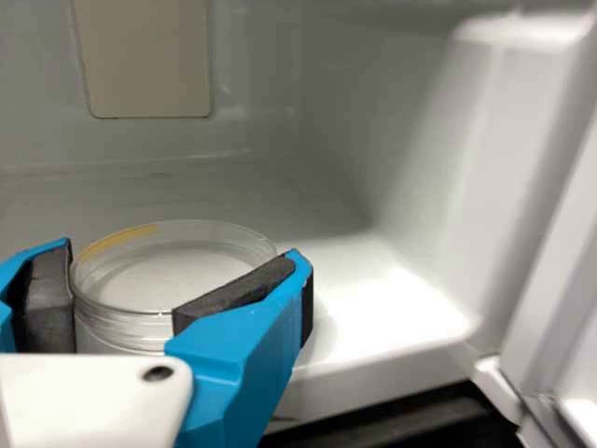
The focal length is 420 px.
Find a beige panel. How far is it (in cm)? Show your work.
Position in the image: (145, 57)
Edges: (80, 59), (210, 57)
Apparent span = √((210 - 80)² + (59 - 57)²) = 130 px
Real span ≈ 11.0 cm
Distance = focal length × real span / apparent span = 420 × 11.0 / 130 = 35.5 cm
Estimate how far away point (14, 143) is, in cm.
36.1
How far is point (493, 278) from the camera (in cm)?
21.6
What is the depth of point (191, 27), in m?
0.38
